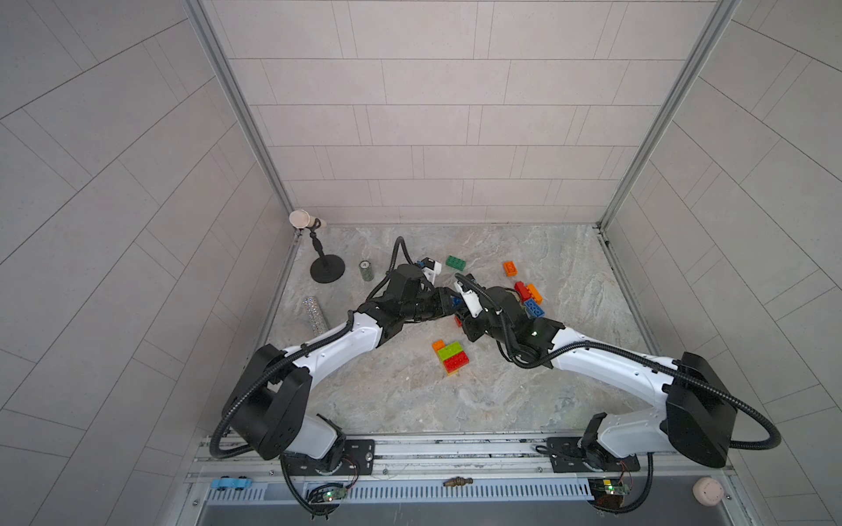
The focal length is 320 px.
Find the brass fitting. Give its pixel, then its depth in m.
(457, 481), 0.694 m
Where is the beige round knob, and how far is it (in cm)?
(706, 490), 67.4 cm
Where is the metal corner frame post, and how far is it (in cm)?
(722, 11), 71.9 cm
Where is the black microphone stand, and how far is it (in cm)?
(327, 268), 106.6 cm
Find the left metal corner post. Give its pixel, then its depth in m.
(198, 9), 0.717 m
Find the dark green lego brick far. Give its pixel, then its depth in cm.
(455, 262), 108.7 cm
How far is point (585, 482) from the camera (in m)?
0.71
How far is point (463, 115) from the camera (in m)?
0.93
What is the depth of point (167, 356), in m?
0.67
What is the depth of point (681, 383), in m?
0.43
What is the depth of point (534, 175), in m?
1.09
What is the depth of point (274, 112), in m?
0.91
